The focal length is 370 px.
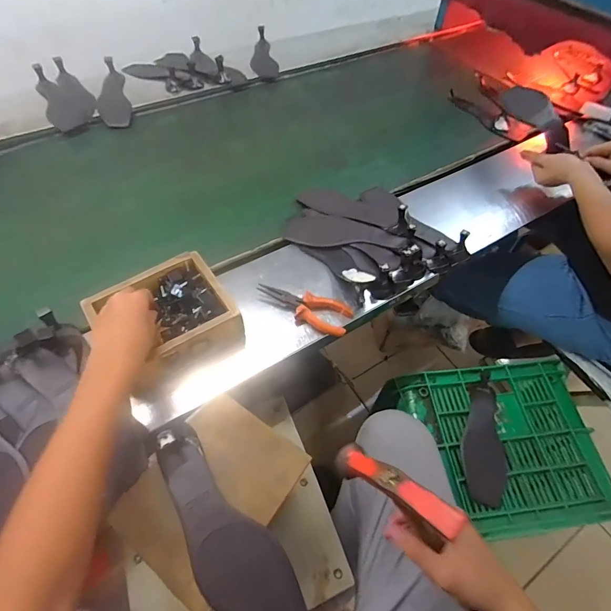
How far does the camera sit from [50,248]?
2.319 feet

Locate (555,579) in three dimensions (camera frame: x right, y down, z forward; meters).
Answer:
(0.831, 0.912, 1.224)

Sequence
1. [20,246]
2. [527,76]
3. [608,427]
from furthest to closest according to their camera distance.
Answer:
[608,427] → [527,76] → [20,246]

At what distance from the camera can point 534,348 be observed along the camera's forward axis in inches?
43.08

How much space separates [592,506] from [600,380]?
25.0 cm

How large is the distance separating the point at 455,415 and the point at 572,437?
229mm

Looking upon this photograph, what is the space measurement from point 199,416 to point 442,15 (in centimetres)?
147.1

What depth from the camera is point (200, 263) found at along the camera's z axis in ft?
1.92

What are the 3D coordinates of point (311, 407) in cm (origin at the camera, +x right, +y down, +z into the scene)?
(2.1, 34.6, 127.0)

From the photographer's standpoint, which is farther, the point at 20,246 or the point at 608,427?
the point at 608,427

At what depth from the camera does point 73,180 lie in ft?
2.57

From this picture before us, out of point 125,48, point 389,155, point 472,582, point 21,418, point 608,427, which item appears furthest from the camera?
point 125,48

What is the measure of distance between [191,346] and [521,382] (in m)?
0.68

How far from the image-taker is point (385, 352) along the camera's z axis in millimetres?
1478

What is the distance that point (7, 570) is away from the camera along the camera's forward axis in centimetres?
27.3

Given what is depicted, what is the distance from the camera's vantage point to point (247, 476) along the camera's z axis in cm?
43.8

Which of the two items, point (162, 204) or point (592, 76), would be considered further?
point (592, 76)

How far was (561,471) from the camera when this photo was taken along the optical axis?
699 mm

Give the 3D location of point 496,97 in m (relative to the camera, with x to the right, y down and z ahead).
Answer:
(0.538, -0.586, 1.050)

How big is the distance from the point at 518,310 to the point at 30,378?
88.6 cm

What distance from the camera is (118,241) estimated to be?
732 mm

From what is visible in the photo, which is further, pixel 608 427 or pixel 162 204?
pixel 608 427

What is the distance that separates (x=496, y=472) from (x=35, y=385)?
75.9 cm
